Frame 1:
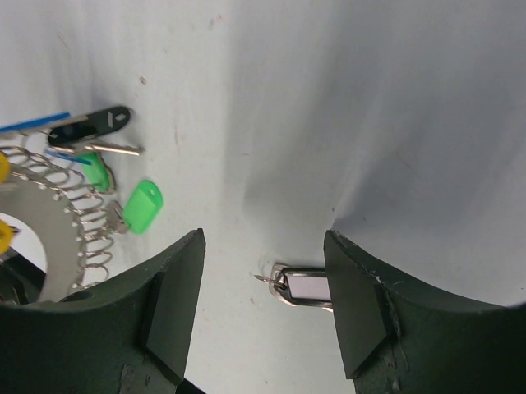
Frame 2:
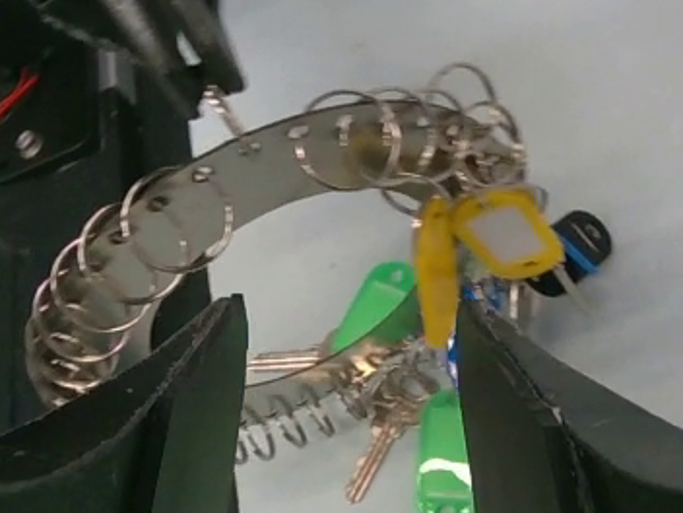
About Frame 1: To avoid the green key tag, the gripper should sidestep right.
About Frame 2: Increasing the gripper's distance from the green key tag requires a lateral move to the left.
